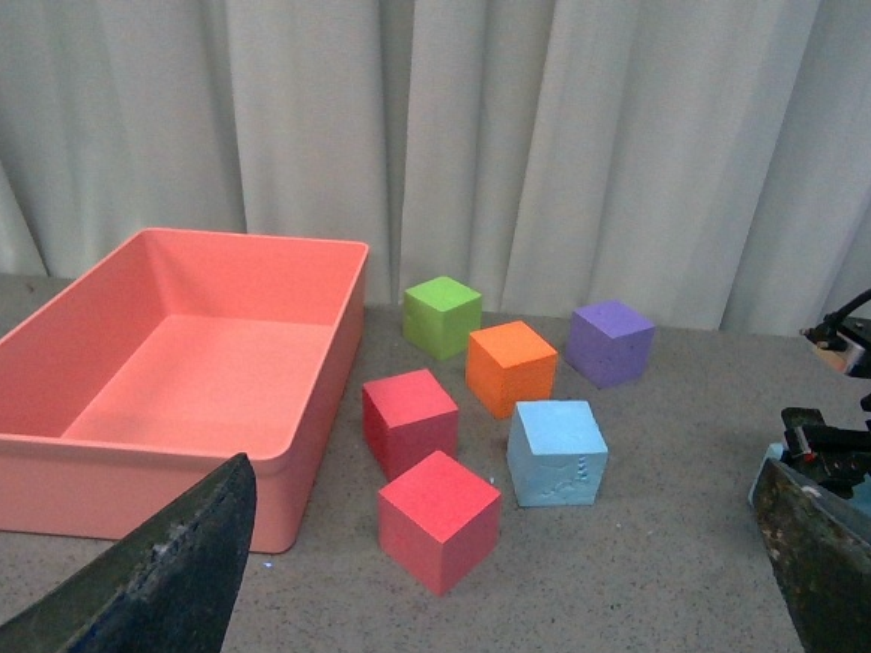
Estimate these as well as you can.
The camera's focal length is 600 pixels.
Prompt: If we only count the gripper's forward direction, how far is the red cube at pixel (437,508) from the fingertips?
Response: 8.1in

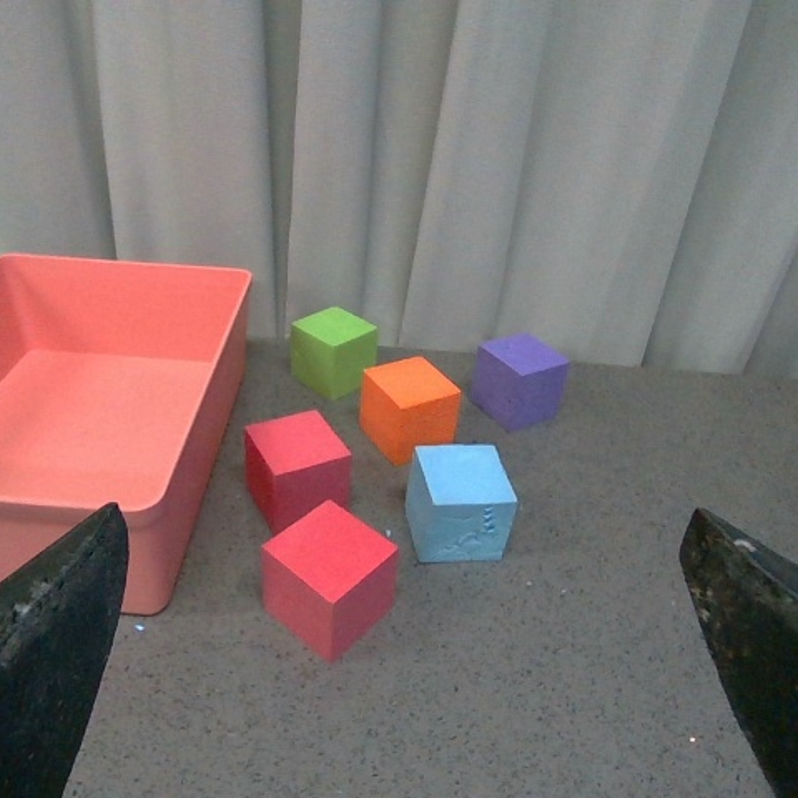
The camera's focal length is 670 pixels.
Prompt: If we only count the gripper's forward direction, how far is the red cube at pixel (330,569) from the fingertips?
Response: 8.0in

